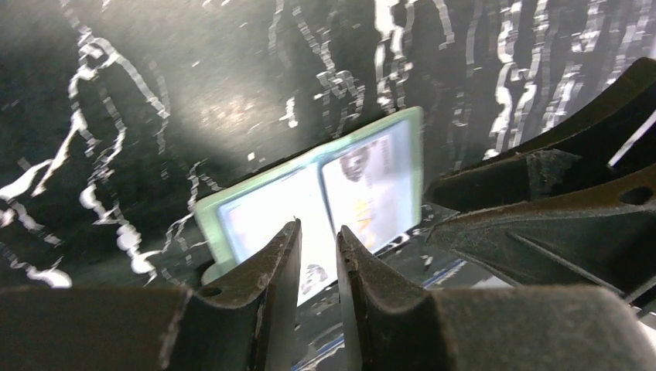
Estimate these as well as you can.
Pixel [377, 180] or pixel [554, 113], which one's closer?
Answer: Pixel [377, 180].
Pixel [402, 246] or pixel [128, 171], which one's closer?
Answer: Pixel [128, 171].
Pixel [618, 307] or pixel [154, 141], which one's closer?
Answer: Pixel [618, 307].
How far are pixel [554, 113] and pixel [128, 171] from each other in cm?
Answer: About 41.8 cm.
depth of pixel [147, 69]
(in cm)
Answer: About 13.7 cm.
